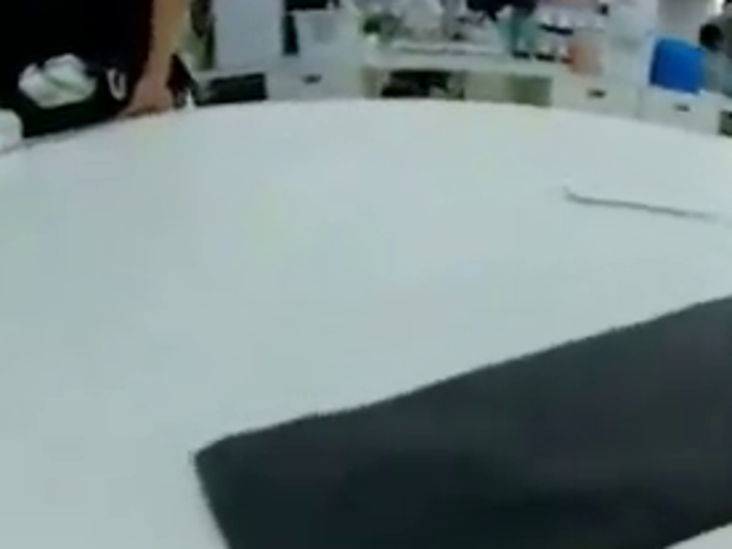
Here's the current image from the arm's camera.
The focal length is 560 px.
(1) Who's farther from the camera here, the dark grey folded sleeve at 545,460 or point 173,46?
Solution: point 173,46
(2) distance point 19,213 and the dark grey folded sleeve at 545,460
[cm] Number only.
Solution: 56.0
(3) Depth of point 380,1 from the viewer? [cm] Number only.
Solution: 536.9
